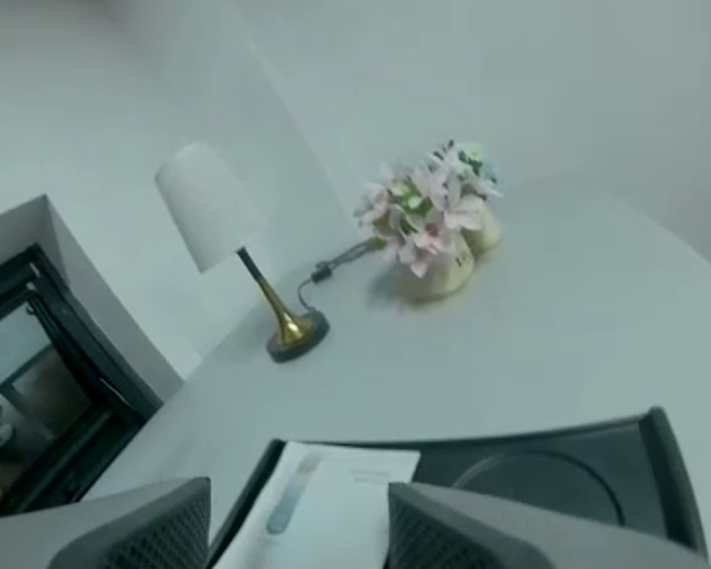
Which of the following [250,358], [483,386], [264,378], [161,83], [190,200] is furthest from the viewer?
[161,83]

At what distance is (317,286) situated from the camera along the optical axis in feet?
2.666

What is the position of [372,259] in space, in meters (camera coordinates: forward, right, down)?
(0.795, 0.044, -0.068)

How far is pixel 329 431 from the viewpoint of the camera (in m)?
0.301

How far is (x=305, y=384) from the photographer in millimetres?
409

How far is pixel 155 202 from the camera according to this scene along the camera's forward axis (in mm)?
757

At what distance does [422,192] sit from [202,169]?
0.310 meters

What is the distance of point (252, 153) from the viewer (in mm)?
943

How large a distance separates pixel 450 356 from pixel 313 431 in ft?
0.590

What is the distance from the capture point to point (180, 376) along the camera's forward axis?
26.23 inches

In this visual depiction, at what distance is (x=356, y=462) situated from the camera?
15.8 cm

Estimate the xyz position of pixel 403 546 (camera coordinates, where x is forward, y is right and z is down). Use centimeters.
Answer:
(6.9, 1.8, 7.8)

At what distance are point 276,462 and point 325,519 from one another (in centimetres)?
6.6

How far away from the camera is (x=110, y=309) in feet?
2.046

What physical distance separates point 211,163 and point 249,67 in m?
0.650

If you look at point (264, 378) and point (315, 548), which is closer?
point (315, 548)

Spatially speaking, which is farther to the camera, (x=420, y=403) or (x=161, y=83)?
(x=161, y=83)

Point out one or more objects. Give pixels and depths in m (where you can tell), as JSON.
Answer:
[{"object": "black tray", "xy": [590, 472]}, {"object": "white packet", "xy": [303, 562], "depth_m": 0.106}]
